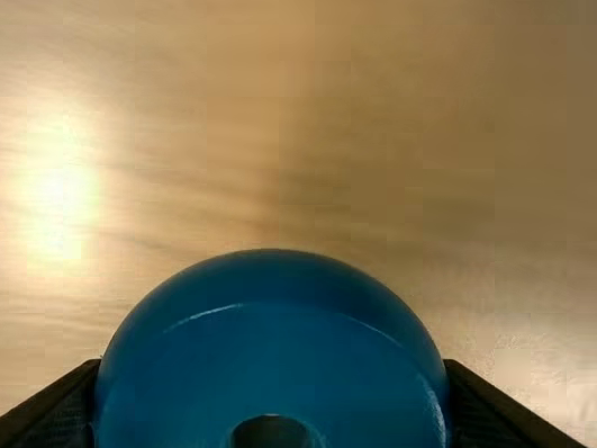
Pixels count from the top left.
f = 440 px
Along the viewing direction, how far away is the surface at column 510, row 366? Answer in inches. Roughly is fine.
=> 7in
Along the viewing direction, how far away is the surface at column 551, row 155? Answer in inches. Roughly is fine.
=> 6in
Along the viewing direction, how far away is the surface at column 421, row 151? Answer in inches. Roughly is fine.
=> 6in
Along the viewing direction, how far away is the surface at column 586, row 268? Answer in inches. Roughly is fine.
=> 6in
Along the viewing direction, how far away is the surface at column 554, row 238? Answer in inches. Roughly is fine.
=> 6in
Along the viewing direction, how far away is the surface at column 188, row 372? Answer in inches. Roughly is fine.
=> 3in
